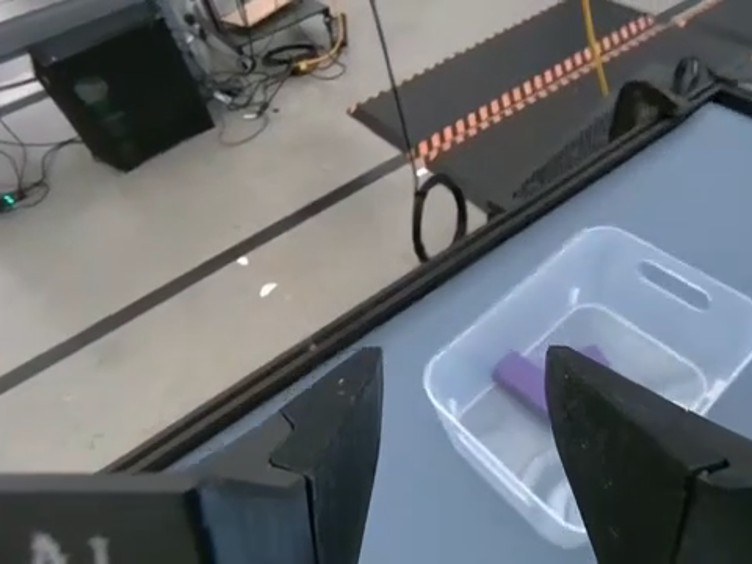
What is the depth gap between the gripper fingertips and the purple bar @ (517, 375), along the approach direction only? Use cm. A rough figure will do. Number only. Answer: 24
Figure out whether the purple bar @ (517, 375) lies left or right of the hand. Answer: right
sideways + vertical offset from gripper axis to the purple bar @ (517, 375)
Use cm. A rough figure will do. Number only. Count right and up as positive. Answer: [7, -14]
